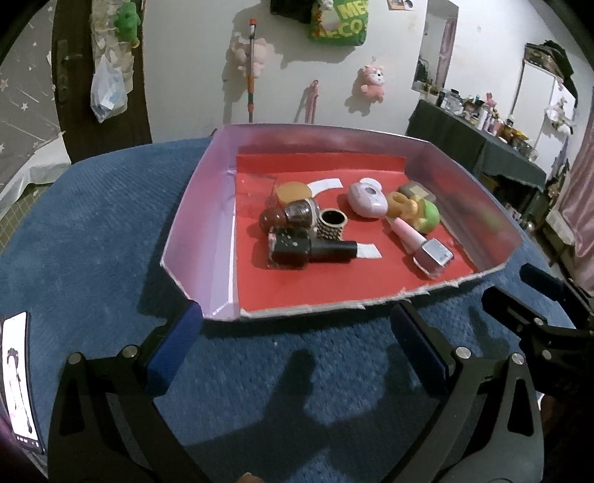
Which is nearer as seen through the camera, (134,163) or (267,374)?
(267,374)

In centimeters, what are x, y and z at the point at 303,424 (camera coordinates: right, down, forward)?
(0.5, 11.6, 10.7)

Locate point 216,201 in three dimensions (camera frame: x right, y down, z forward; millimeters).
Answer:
(-78, -36, 219)

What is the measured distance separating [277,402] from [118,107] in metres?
1.113

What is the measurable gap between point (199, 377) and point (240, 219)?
0.511ft

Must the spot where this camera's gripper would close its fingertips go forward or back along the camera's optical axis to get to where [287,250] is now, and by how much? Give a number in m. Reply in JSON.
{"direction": "forward", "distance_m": 0.048}

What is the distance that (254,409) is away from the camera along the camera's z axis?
0.112 meters

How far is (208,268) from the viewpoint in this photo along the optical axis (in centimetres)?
17.1

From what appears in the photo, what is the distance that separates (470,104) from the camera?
1.102m

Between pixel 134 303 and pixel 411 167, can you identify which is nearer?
pixel 134 303

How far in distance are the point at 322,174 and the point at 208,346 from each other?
251mm

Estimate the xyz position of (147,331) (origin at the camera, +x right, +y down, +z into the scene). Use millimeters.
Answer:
(-111, 71, 137)

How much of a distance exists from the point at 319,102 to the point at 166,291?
1.426 m

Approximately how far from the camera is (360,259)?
0.206 meters

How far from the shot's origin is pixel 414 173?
0.337 meters

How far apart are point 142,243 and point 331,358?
20.3cm

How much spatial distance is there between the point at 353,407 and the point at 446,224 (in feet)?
0.834

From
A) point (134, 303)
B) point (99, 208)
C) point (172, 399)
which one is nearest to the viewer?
point (172, 399)

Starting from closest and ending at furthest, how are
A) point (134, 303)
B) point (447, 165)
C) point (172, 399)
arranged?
point (172, 399), point (134, 303), point (447, 165)

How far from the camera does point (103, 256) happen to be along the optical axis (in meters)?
0.175

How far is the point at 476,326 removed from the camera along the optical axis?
157 millimetres

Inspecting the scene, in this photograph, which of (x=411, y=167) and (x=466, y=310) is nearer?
(x=466, y=310)

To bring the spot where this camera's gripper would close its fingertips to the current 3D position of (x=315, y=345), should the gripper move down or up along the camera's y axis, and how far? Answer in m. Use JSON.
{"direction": "down", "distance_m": 0.041}

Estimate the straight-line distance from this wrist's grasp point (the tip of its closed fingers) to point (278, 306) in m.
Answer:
0.040

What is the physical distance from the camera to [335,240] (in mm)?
198

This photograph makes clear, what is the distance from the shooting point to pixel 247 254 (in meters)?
0.198

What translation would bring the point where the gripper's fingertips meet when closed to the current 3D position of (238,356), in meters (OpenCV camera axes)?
(-0.038, 0.046, 0.006)
